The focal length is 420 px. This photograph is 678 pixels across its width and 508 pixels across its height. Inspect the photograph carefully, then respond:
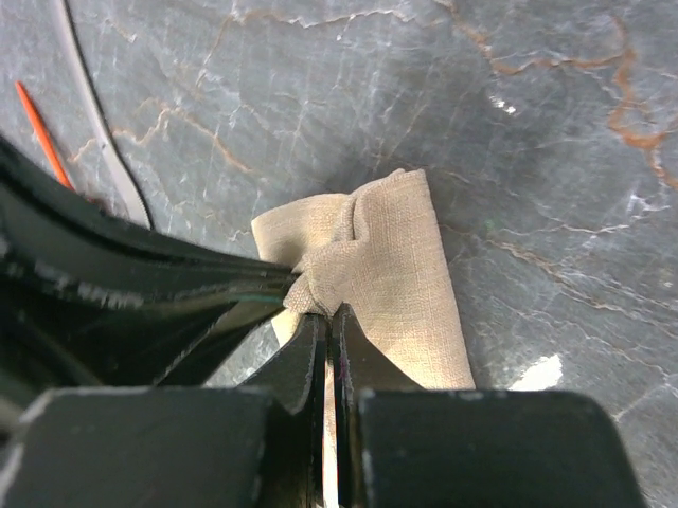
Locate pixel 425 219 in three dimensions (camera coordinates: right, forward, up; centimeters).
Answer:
(3.4, 15.9, 1.4)

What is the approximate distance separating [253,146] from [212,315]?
104 mm

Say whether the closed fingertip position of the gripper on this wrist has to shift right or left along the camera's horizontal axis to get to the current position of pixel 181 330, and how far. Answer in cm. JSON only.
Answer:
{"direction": "left", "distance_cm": 5.1}

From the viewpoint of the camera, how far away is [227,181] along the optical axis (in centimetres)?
23.1

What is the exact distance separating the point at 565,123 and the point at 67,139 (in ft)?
1.14

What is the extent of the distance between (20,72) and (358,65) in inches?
13.12

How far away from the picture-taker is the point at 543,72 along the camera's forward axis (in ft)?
0.45

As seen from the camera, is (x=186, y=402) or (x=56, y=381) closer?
(x=186, y=402)

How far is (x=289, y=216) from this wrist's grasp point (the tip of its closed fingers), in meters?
0.06

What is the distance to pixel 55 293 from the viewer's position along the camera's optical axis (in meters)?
0.09

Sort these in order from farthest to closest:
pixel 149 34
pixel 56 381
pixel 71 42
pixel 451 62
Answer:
1. pixel 71 42
2. pixel 149 34
3. pixel 451 62
4. pixel 56 381

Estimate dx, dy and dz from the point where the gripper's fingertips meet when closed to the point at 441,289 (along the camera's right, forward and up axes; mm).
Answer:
(43, 13, 7)

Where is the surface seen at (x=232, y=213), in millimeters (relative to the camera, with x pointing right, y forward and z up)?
(-59, 233, 24)

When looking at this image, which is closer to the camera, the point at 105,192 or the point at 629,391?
the point at 629,391

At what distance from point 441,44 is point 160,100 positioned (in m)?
0.18

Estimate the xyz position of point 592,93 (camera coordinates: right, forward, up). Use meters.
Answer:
(0.082, 0.131, 0.052)

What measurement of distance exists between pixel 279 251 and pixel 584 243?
0.397ft

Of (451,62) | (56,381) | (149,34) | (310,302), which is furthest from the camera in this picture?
(149,34)

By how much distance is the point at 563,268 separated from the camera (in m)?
0.14

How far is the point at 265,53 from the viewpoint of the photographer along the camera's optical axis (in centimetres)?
20.0

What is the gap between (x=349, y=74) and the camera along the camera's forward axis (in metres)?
0.18

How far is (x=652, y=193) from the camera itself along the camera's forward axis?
0.13 meters

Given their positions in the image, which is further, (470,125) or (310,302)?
(470,125)

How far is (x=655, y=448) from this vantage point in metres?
0.14

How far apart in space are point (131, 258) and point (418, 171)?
106mm

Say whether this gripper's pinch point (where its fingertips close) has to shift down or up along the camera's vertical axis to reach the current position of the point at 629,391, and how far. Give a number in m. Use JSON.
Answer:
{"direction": "down", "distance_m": 0.026}

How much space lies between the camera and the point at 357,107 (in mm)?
178
